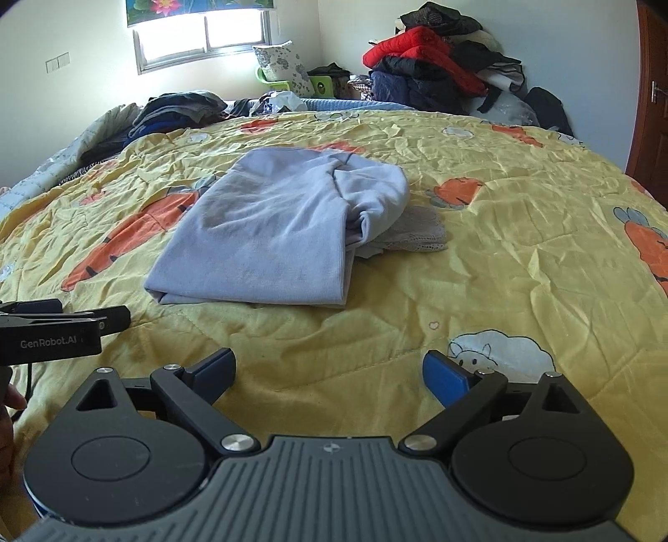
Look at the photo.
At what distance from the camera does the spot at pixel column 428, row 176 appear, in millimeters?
The spot at pixel column 428, row 176 sits about 342 mm away.
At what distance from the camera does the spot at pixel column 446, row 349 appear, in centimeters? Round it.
I'd estimate 16 cm.
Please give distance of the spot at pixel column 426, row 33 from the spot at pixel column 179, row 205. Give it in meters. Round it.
About 1.54 m apart.
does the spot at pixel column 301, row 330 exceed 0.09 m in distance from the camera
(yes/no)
Yes
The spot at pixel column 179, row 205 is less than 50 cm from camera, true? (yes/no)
Yes
